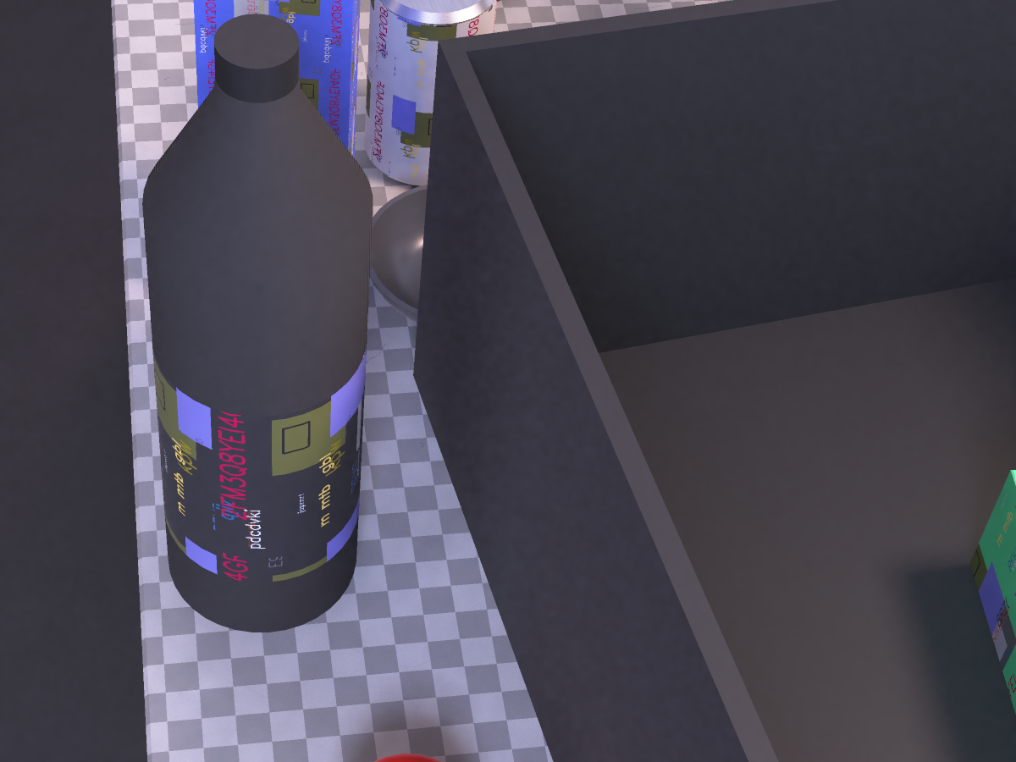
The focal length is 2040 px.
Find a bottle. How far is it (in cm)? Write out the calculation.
Position in the image: (259, 339)
Endpoints: (152, 330), (367, 315)
Apparent span = √((367 − 152)² + (330 − 315)²) = 216 px
Physical span ≈ 8.5 cm
Depth = focal length × physical span ÷ apparent span = 2040 × 8.5 ÷ 216 = 80.3 cm
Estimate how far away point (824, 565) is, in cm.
97.9
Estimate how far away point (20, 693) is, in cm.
179.1
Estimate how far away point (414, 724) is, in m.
0.906
